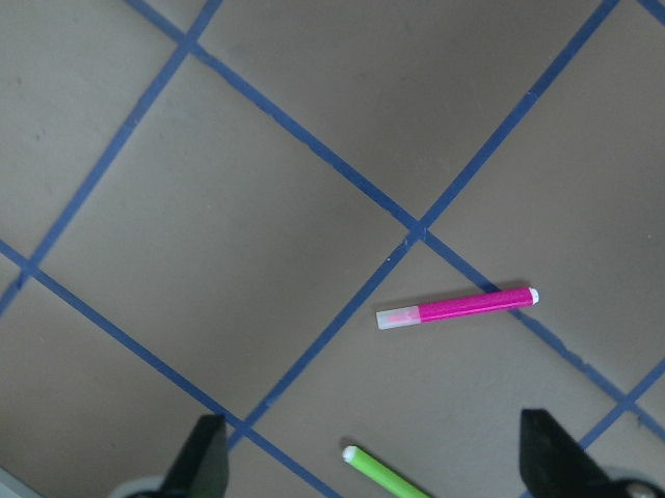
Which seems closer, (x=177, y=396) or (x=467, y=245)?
(x=467, y=245)

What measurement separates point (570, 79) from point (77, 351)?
1.573 feet

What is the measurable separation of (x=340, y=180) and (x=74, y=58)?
23.7 cm

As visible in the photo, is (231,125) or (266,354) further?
(266,354)

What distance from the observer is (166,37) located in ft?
1.257

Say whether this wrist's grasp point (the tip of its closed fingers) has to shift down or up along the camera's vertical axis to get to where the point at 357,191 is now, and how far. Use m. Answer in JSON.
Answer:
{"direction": "up", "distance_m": 0.105}

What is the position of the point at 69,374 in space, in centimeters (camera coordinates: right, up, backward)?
(-24.5, -11.6, -44.5)

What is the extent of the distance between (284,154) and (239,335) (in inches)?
6.47

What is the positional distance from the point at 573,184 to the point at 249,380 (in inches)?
12.69

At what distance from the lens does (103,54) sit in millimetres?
388

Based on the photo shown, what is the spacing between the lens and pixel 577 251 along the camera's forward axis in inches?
15.74

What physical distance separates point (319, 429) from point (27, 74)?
39.3 cm

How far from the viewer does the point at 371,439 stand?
442mm

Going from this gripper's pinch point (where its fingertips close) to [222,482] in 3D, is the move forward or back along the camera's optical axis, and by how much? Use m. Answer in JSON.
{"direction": "back", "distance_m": 0.021}

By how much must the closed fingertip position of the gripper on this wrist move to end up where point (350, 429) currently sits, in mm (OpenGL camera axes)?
(3, -107, -281)

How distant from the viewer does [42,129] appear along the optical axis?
402 millimetres

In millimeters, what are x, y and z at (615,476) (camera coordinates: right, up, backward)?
(255, -207, -436)

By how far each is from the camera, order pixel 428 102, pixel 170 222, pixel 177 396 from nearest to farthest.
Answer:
pixel 428 102, pixel 170 222, pixel 177 396

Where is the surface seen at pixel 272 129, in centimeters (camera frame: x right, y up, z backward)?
(-5.0, 9.8, -39.3)

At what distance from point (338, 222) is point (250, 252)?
0.079 meters

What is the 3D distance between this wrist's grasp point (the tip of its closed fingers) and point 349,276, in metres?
0.256

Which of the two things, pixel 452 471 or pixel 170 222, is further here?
pixel 452 471

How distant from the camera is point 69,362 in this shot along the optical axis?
1.452 feet

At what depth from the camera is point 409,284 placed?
41.3 cm

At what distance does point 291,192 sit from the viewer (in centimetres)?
40.2

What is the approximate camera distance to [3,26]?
0.387m

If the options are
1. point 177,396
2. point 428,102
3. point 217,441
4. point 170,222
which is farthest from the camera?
point 177,396
